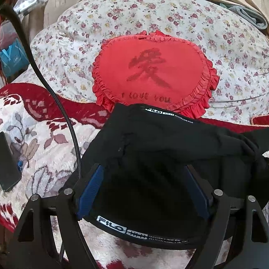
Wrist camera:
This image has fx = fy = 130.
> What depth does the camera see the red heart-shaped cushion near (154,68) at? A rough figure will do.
319 mm
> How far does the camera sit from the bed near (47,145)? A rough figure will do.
274 mm
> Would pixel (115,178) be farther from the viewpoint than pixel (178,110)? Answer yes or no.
no
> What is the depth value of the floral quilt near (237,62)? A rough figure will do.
376 mm
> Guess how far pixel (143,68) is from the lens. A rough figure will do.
322 mm
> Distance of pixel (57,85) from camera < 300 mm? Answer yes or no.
no
